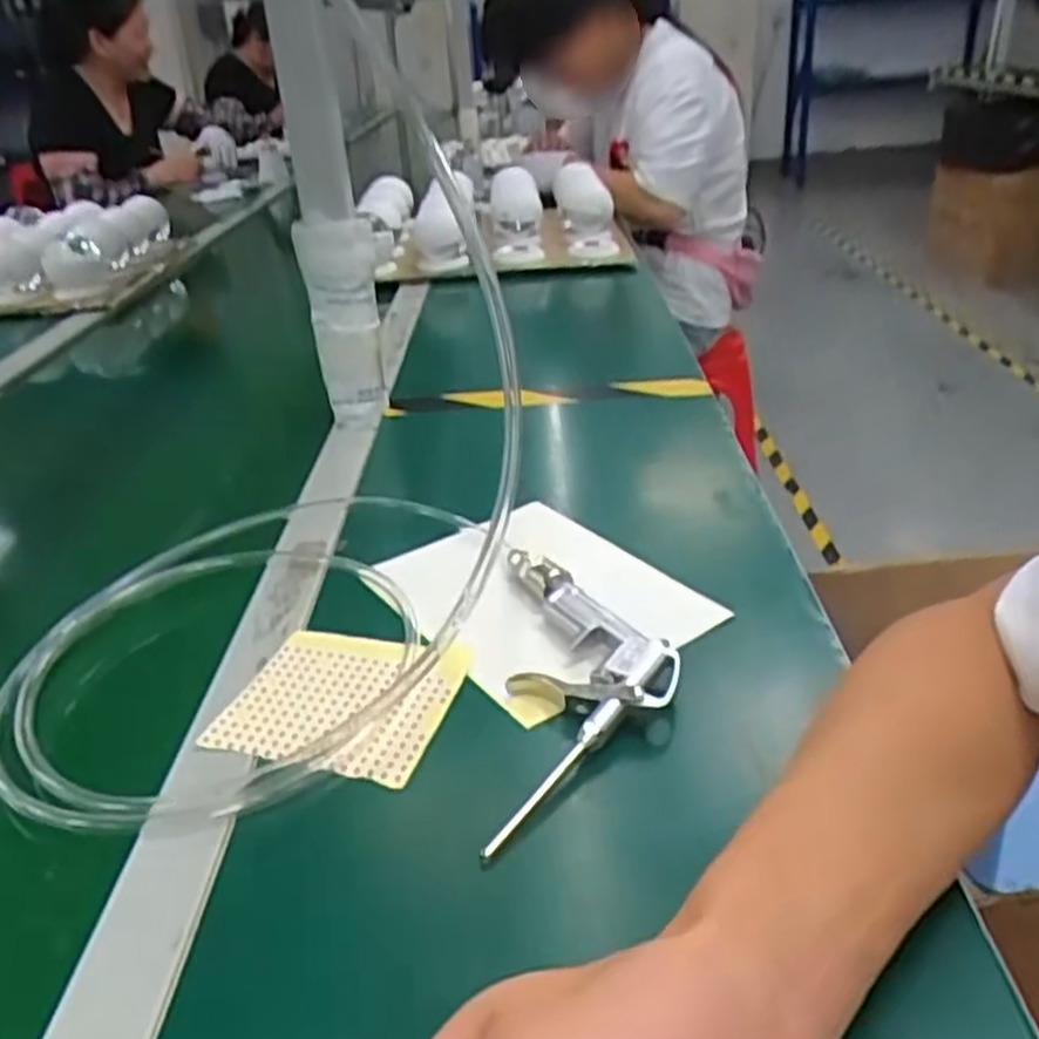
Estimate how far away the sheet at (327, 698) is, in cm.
47.2
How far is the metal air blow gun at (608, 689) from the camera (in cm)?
46.3
